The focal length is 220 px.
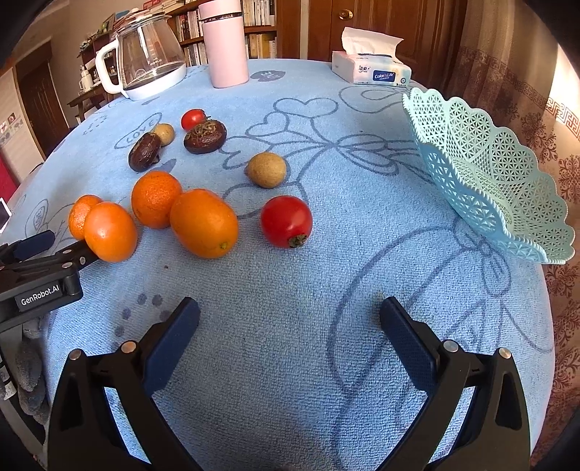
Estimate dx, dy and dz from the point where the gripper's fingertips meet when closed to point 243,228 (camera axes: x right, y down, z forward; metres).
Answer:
(-0.029, -0.042, 0.008)

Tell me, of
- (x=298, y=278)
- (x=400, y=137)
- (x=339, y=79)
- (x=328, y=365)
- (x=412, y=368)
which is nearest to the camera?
(x=412, y=368)

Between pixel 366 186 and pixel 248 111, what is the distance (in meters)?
0.165

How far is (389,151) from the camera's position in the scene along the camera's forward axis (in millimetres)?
183

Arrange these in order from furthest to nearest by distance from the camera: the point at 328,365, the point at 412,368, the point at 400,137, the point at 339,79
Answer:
the point at 339,79
the point at 400,137
the point at 328,365
the point at 412,368

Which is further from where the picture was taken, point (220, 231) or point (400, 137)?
point (400, 137)

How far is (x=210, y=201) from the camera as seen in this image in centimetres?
10.9

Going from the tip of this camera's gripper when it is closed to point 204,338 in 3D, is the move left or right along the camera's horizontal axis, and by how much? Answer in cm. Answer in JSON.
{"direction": "left", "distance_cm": 4.3}

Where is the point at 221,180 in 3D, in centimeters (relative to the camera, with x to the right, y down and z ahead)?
(-5.1, -4.4, 16.2)

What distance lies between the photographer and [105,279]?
11.4 centimetres

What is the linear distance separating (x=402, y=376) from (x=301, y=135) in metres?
0.202

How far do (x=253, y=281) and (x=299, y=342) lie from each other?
4.1 centimetres

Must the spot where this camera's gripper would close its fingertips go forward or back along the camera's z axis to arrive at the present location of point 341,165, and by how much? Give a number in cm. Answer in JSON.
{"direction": "forward", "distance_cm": 4.0}

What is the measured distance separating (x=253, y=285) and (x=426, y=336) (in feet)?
0.287

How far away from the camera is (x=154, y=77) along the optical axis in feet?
0.961

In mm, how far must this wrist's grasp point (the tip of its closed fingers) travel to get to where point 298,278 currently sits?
19

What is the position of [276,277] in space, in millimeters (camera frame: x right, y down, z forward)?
(-6, 21, 118)

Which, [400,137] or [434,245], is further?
[400,137]

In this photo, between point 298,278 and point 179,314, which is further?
point 298,278

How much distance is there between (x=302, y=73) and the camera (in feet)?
1.051

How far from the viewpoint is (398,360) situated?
0.090 metres

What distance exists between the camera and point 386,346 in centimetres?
9.5

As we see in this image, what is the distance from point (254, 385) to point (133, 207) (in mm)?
128

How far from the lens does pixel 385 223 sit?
0.451 feet

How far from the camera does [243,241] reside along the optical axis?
0.132 meters

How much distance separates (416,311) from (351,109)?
22.9 cm

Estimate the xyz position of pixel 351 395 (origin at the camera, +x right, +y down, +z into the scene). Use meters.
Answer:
(0.030, 0.074, 0.082)
